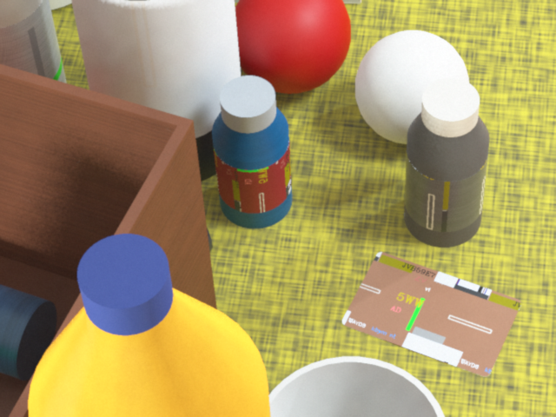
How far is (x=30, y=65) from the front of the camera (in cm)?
92.5

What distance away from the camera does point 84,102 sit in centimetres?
75.9

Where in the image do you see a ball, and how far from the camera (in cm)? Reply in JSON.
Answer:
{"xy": [402, 79], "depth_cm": 90.2}

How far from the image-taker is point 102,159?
31.13 inches

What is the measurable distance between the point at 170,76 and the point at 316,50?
0.107m

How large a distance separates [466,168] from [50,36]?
0.847 feet

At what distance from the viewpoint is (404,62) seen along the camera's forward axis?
903 millimetres

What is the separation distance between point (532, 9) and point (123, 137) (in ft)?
1.157

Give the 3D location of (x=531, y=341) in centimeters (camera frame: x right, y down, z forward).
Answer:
(13.7, 7.2, 86.4)

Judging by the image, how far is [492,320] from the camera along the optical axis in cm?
87.2

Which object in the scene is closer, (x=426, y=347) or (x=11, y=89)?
(x=11, y=89)

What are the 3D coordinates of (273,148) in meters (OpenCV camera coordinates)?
(-0.003, -0.033, 0.869)

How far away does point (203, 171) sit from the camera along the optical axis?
93.5 centimetres

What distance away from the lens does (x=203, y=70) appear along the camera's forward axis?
87.1 cm

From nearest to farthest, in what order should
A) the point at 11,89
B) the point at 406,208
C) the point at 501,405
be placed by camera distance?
1. the point at 11,89
2. the point at 501,405
3. the point at 406,208

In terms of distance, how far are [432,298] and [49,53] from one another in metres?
0.265

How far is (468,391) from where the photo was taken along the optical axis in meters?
0.847

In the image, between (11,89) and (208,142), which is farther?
(208,142)
